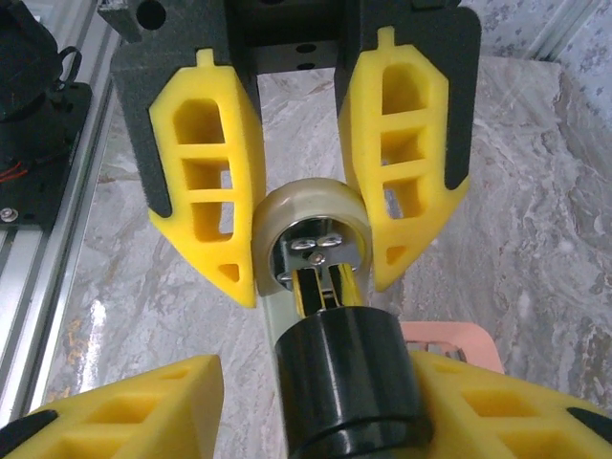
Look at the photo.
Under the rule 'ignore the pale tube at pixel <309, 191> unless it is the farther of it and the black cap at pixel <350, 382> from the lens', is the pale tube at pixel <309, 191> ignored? No.
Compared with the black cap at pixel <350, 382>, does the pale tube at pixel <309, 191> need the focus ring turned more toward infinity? Yes.
